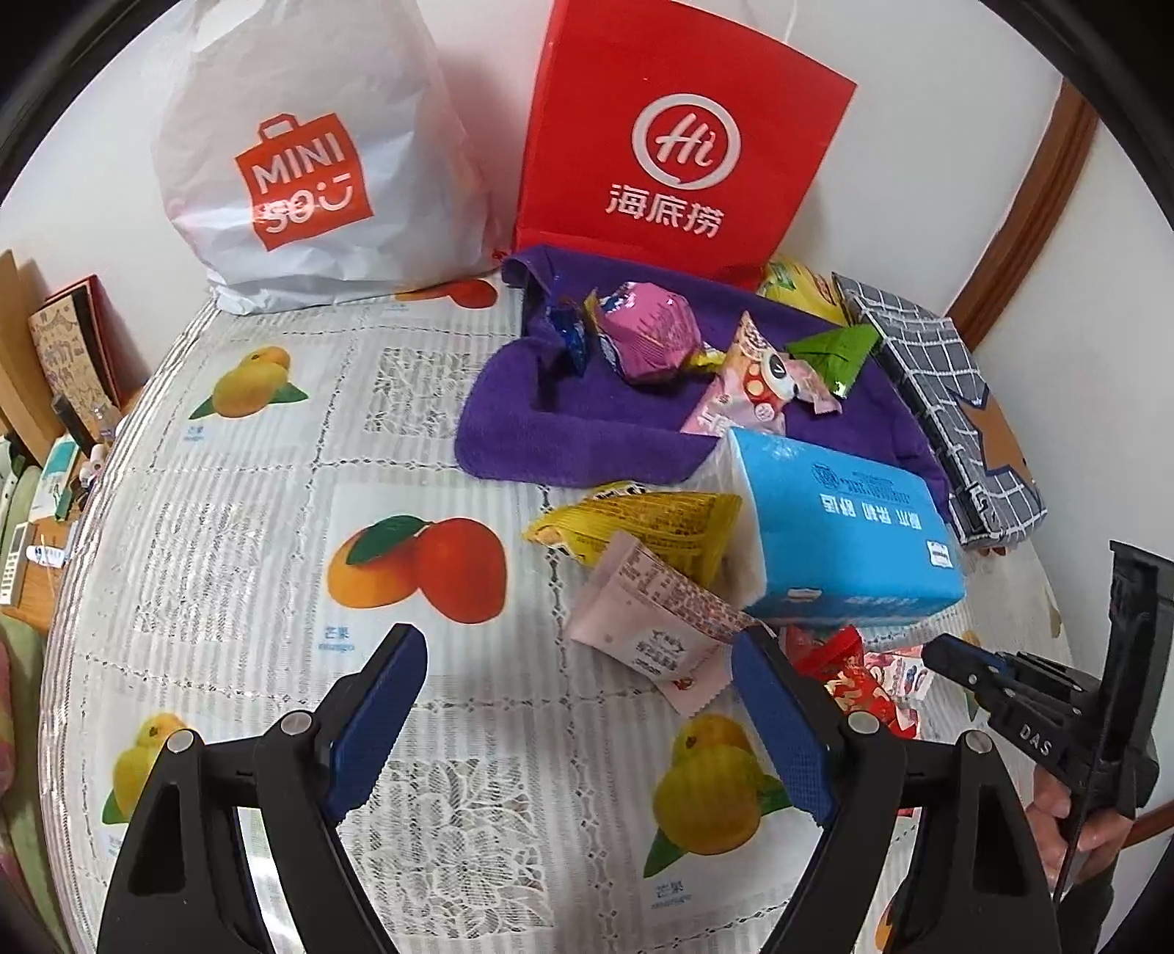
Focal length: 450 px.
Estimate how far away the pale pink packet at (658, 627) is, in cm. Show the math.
True size ≈ 4.3 cm
Opposite edges: (631, 668), (691, 581)
Size in the image = √((691 − 631)² + (668 − 581)²) = 106 px
Distance = focal length × true size / size in the image = 450 × 4.3 / 106 = 18.3 cm
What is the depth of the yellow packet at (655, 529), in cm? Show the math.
True size ≈ 7.6 cm
Opposite edges: (551, 510), (728, 543)
Size in the image = √((728 − 551)² + (543 − 510)²) = 180 px
Distance = focal length × true size / size in the image = 450 × 7.6 / 180 = 19.0 cm
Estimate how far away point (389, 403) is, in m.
0.24
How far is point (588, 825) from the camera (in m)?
0.14
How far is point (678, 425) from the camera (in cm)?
27.6
